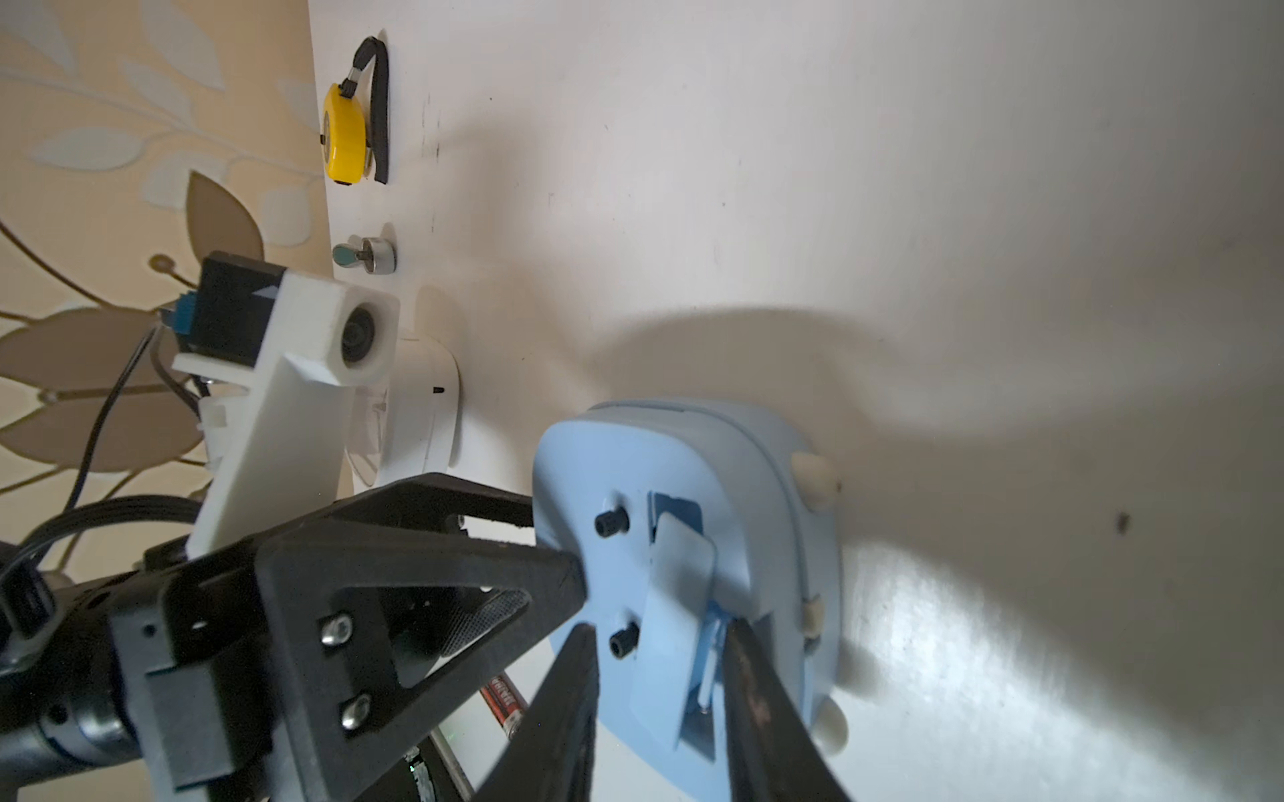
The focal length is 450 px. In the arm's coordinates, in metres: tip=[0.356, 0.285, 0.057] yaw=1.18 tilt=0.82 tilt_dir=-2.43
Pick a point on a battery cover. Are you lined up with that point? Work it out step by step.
Battery cover: at (677, 589)
Where the gripper would land, going straight down: (681, 630)
Error right in the picture ≈ -0.001 m
Error up in the picture ≈ 0.008 m
Picture right, in the arm's axes = (cos(yaw), sin(yaw)) = (cos(1.18), sin(1.18)) = (0.381, 0.925)
Picture up, in the arm's axes = (-sin(yaw), cos(yaw)) = (-0.925, 0.381)
Move = error right * picture right + error up * picture up = -0.001 * (0.381, 0.925) + 0.008 * (-0.925, 0.381) = (-0.008, 0.002) m
Target = tip + move = (0.356, 0.285) + (-0.008, 0.002) = (0.348, 0.287) m
Length of the move = sqrt((-0.008)^2 + 0.002^2) = 0.008 m
Lined up (within 0.02 m)? 0.008 < 0.02, so yes
